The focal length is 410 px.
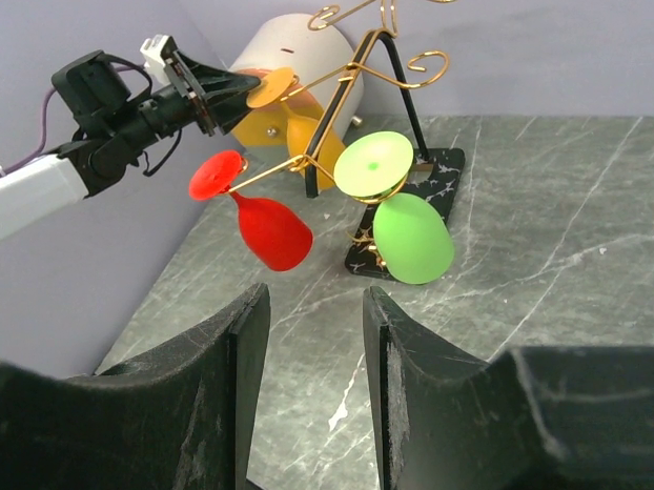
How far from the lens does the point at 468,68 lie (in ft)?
2.289

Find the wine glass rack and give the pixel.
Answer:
(443, 168)

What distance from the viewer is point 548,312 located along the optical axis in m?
0.521

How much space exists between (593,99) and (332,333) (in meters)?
0.552

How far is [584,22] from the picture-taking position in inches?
21.87

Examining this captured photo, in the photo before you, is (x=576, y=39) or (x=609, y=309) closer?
(x=609, y=309)

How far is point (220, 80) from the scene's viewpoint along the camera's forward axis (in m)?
0.548

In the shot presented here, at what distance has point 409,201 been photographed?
0.419 metres

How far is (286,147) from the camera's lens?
2.593 feet

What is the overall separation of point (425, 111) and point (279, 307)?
18.79 inches

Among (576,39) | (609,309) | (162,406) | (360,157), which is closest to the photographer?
(162,406)

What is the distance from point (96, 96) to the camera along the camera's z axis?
470 mm

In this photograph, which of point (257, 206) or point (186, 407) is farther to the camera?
point (257, 206)

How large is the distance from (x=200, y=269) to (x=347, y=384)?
0.408m

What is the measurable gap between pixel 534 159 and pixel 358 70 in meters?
0.349

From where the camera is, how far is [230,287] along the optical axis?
2.536 ft

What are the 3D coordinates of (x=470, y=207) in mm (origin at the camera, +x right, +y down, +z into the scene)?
(229, -60, 657)

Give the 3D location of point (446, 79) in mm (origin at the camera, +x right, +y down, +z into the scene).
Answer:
(214, -297, 735)
